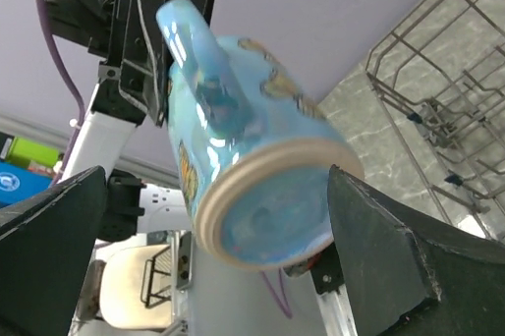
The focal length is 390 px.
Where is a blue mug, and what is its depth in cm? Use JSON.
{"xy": [256, 148], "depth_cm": 15.5}
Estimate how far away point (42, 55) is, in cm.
71.6
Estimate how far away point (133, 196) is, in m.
0.581
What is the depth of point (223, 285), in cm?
89.4
